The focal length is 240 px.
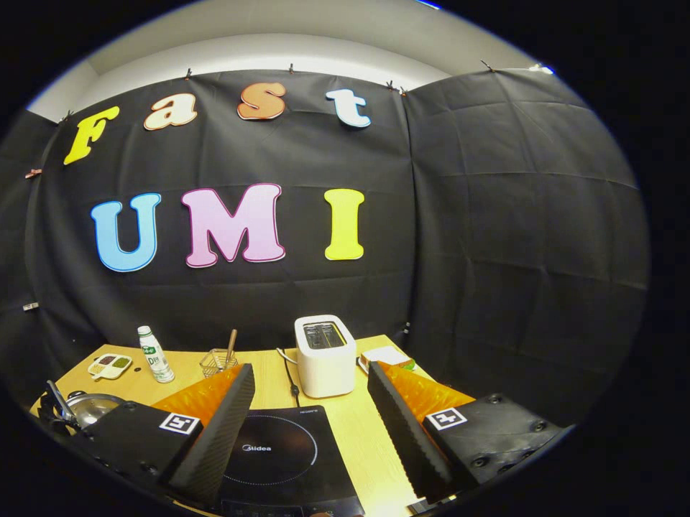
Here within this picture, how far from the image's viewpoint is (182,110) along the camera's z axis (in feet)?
2.003

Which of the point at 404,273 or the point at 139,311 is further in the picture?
the point at 404,273

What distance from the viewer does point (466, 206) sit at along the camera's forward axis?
0.881m

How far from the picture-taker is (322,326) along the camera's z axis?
23.07 inches

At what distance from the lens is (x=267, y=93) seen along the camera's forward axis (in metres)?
0.755

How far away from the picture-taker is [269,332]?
863mm

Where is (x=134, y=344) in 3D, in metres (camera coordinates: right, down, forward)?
(-0.880, 0.422, 0.601)

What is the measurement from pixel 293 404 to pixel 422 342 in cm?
78.5

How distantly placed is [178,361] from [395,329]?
978 millimetres

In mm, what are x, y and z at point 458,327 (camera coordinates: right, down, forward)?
(514, 333, 893)

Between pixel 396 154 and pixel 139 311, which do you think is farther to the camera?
pixel 396 154

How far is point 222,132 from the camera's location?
712mm

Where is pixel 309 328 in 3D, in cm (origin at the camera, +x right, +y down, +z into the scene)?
(-9.0, 21.0, 57.6)

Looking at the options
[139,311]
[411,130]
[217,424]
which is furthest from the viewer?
[411,130]

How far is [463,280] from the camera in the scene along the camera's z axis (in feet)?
2.938

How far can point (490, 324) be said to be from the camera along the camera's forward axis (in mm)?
774

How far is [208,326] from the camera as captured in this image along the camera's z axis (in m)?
0.771

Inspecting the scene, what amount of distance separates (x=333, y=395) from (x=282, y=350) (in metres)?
0.318

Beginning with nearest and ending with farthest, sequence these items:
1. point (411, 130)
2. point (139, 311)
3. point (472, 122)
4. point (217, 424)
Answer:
1. point (217, 424)
2. point (139, 311)
3. point (472, 122)
4. point (411, 130)

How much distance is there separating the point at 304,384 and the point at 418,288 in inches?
30.80

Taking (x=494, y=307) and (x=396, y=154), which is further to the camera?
(x=396, y=154)

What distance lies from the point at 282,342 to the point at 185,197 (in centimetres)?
78.6

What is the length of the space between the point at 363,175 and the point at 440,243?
19.06 inches
